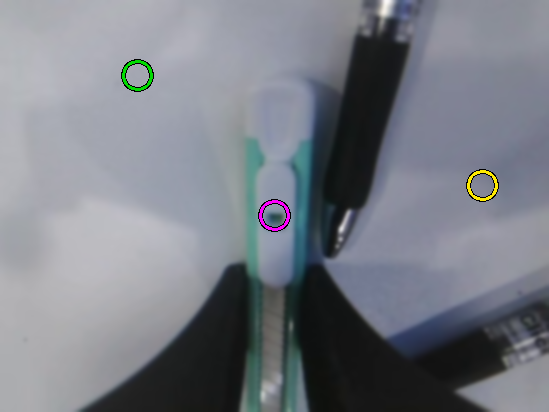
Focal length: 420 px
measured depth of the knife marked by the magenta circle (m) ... 0.101
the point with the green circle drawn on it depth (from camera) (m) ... 0.100
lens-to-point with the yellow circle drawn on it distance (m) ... 0.108
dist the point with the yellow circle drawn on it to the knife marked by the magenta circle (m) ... 0.054
